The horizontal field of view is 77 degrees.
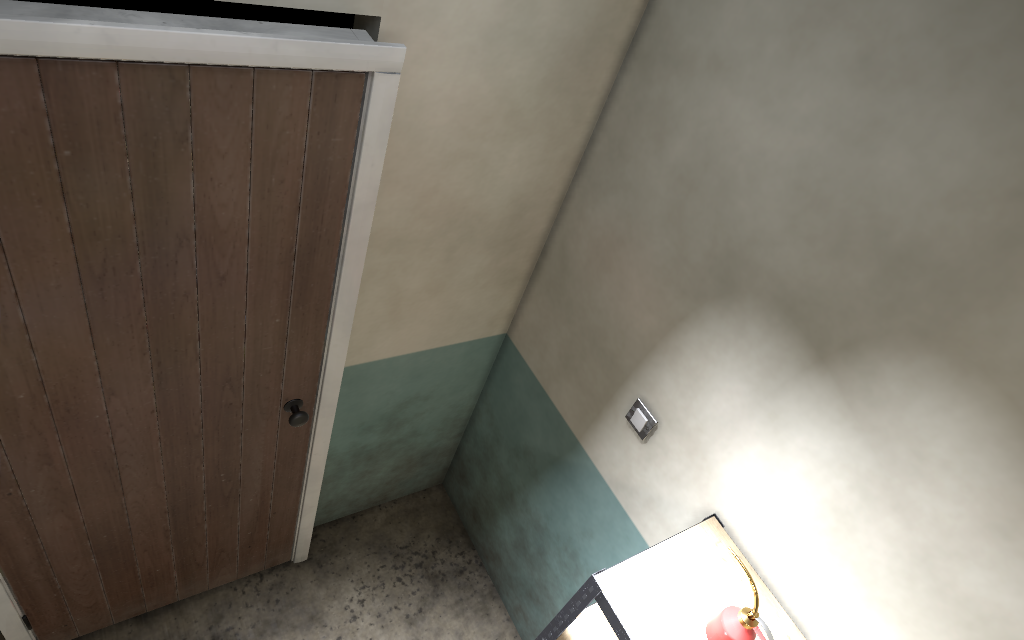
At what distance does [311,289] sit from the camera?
58.60 inches

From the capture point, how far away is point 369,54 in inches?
44.28

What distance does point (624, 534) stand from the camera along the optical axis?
189.9 centimetres

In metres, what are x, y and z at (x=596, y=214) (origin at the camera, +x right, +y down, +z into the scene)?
(0.232, -0.290, 1.771)

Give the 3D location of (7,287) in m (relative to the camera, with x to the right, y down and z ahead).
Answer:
(-0.878, -0.057, 1.123)

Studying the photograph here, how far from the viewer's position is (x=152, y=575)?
2.053 metres

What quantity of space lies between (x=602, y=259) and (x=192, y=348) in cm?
104.7

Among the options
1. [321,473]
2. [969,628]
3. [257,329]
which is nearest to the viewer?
[969,628]

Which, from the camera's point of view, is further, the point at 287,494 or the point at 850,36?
the point at 287,494

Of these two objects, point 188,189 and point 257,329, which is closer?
point 188,189

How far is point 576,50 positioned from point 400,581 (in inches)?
80.83

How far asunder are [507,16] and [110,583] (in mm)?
1981

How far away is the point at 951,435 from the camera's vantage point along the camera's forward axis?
43.88 inches

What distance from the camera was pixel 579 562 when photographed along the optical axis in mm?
2116

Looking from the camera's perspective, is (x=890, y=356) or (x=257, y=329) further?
(x=257, y=329)

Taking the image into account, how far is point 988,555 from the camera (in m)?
1.097

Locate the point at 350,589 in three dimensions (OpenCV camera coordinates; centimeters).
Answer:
(-61.9, 103.4, 247.3)

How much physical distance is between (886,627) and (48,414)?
177.4cm

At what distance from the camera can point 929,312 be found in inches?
43.76

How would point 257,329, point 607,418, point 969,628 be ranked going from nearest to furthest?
point 969,628, point 257,329, point 607,418

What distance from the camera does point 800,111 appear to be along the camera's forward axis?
124.3cm

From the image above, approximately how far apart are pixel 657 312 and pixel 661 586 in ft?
2.121

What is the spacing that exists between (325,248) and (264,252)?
5.14 inches
